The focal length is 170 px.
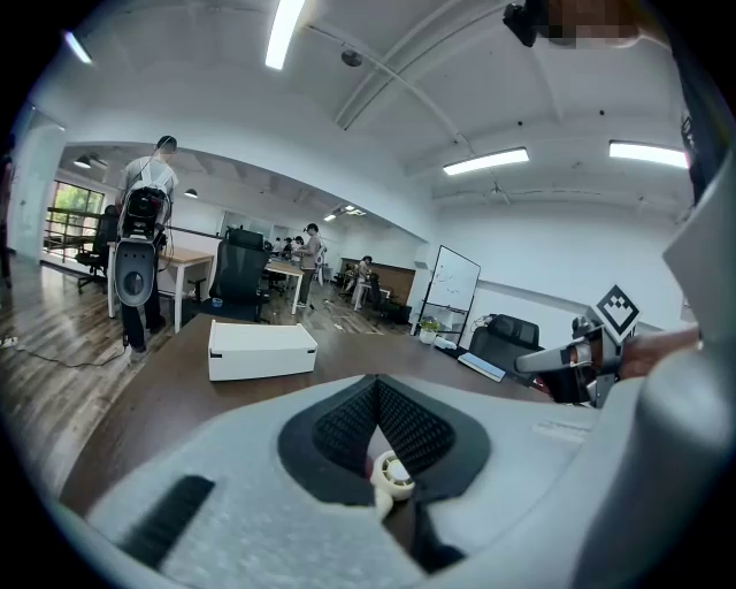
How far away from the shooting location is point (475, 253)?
10.407 ft

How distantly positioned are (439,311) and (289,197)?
5.471 meters

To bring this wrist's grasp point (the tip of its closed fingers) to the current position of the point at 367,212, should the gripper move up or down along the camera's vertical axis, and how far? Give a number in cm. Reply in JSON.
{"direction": "up", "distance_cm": 153.4}

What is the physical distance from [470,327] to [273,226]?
6.075 m

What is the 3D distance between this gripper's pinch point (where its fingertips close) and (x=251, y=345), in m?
0.349

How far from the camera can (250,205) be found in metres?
4.441

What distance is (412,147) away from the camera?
2636mm

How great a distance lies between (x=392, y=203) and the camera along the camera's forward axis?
325.0 centimetres

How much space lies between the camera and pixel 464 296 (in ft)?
9.643

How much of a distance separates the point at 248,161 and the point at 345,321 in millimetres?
3115

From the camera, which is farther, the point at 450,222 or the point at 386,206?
the point at 450,222

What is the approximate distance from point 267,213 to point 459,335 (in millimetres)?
6227

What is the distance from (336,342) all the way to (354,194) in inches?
113.30

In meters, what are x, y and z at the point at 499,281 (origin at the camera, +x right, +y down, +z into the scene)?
(2.242, -0.167, 2.730)

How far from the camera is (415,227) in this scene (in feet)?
12.068

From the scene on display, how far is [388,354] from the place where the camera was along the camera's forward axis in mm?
653

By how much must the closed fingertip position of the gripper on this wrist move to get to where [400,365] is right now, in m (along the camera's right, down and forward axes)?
(0.086, 0.215, 0.482)

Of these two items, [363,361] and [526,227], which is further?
[526,227]

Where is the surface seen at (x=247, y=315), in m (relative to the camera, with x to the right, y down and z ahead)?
(-1.078, 0.215, 1.283)

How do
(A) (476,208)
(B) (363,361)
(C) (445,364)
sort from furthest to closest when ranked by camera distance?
(A) (476,208) → (C) (445,364) → (B) (363,361)

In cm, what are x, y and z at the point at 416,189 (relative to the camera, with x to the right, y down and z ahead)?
(94.3, -226.5, 350.9)

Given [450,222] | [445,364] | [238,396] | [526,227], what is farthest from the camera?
[450,222]

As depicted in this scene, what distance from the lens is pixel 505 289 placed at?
2.669 metres

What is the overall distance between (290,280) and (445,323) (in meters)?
3.588

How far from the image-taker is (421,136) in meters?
2.277

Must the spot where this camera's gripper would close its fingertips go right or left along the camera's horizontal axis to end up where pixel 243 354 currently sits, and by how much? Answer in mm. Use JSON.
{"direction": "left", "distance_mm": 275}

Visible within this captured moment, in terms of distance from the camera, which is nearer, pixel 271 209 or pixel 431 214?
pixel 431 214
